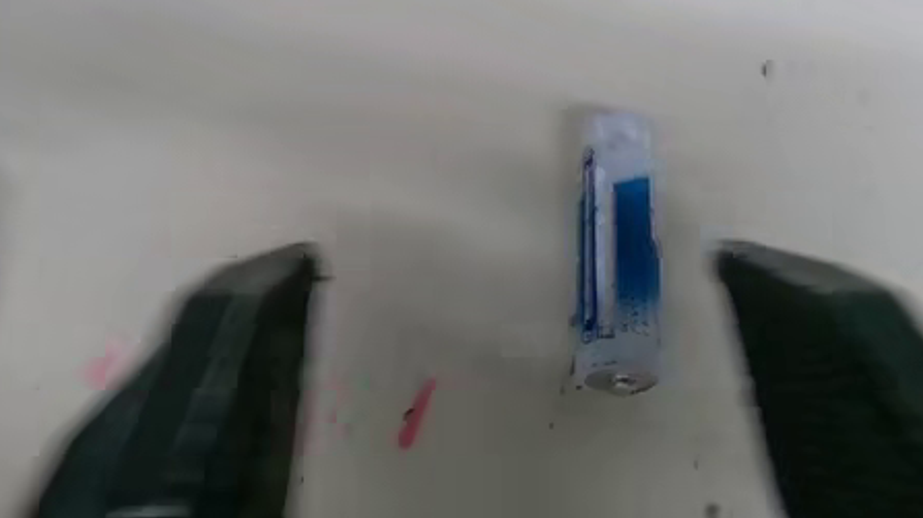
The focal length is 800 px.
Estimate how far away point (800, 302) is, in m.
0.080
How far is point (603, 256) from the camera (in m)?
0.131
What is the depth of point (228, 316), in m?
0.074
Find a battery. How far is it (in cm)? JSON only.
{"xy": [616, 308], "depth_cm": 12.6}
